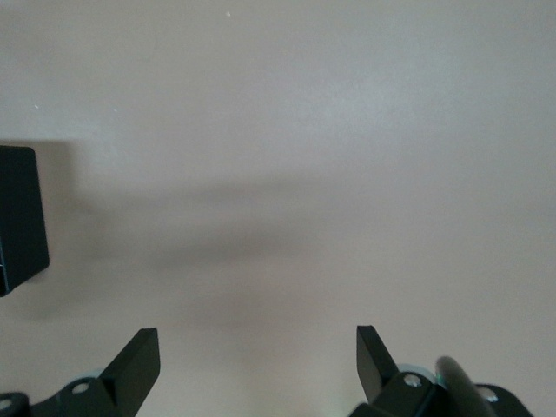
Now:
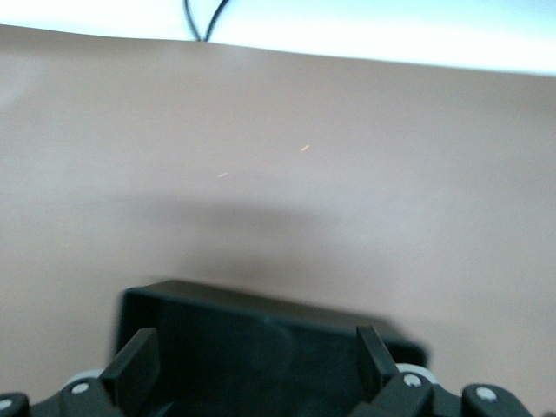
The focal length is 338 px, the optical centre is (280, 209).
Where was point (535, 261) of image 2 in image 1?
[509, 17]
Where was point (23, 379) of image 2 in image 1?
[119, 225]
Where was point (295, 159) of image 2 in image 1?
out of view
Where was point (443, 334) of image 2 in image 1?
[439, 101]
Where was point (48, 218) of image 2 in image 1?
[95, 91]
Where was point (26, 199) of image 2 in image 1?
[72, 80]
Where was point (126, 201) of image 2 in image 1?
[155, 59]
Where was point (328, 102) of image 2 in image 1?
out of view
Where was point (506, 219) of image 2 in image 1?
out of view
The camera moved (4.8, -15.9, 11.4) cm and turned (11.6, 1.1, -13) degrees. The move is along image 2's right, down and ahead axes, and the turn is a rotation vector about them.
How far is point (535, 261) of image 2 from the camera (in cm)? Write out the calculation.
Same point in image 1: (509, 17)
Lens distortion: small
With the camera's turn undone = (509, 17) rotated by (-11.6, -1.1, 13) degrees = (510, 149)
Parallax in y = 149 - 261 = -112 px
Pixels from centre = 149 - 209 = -60 px
Depth = (focal length * move down - pixels from centre * move ahead) / parallax = (338 * (-15.9) - (-60) * 11.4) / (-112) = (-5374.2 - (-684)) / (-112) = -4690.2 / (-112) = 41.9 cm
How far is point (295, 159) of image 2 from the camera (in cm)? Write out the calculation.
Same point in image 1: out of view, so can't triangulate
Depth by eye ~ 43.7 cm
